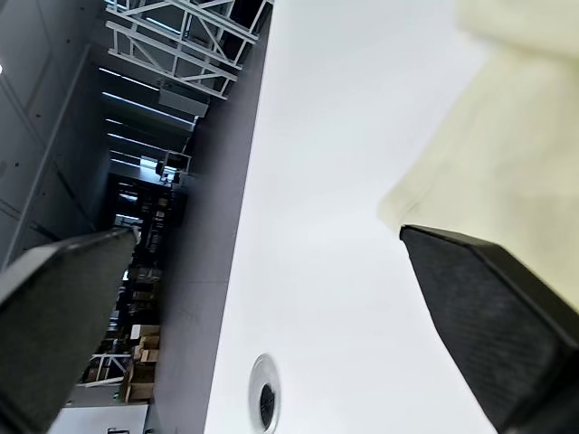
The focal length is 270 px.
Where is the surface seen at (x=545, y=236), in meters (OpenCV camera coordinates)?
(0.141, 0.005, 0.149)

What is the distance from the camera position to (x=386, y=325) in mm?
206

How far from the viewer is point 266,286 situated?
38.5 centimetres

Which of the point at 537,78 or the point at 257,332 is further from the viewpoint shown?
the point at 257,332

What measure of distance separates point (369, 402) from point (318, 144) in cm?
27.3

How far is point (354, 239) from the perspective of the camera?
10.02 inches

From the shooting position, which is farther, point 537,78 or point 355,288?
point 355,288

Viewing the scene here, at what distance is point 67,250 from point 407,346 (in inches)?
7.80

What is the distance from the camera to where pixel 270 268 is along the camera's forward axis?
388 millimetres

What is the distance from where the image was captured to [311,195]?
0.33 meters

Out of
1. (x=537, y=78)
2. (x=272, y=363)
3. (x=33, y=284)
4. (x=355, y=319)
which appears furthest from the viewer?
(x=272, y=363)

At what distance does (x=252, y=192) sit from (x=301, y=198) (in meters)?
0.17

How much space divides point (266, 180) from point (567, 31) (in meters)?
0.36

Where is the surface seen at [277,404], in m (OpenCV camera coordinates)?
(-0.011, 0.194, 0.301)

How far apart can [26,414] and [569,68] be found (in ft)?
0.88

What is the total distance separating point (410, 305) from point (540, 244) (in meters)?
0.08

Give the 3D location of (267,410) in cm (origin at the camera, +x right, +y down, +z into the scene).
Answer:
(-2.2, 21.1, 31.5)

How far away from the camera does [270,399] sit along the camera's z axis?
31.3 centimetres

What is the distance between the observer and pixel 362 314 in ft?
0.75

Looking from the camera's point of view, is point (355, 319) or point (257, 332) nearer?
point (355, 319)

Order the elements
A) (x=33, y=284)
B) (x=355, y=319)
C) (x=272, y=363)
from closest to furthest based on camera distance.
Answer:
1. (x=33, y=284)
2. (x=355, y=319)
3. (x=272, y=363)

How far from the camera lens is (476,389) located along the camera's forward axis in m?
0.06

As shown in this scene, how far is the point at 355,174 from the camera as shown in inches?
10.70
